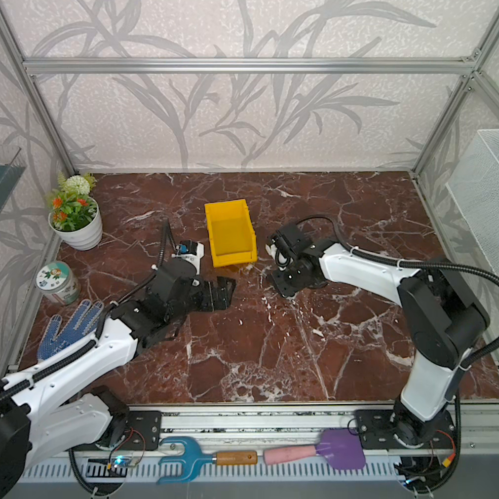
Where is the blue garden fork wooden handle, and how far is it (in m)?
(193, 459), 0.702 m
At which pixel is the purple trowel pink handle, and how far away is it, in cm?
(342, 448), 72.8 cm
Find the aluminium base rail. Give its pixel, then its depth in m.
(199, 438), 0.752 m
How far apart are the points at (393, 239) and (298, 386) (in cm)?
51.4
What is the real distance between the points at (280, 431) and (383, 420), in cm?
21.6
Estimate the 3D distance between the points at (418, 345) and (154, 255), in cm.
70.3
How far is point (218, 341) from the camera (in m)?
0.87
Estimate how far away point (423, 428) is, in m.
0.64
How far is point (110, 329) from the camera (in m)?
0.56
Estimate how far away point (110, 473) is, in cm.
72.6
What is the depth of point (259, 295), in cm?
95.5
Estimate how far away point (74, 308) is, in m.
0.92
